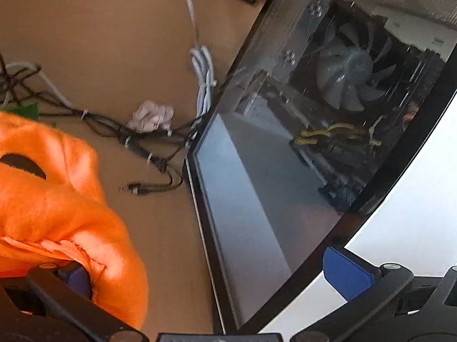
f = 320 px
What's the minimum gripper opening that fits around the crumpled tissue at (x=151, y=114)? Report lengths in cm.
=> 6.7 centimeters.
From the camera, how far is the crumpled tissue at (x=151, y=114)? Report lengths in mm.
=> 523 millimeters.
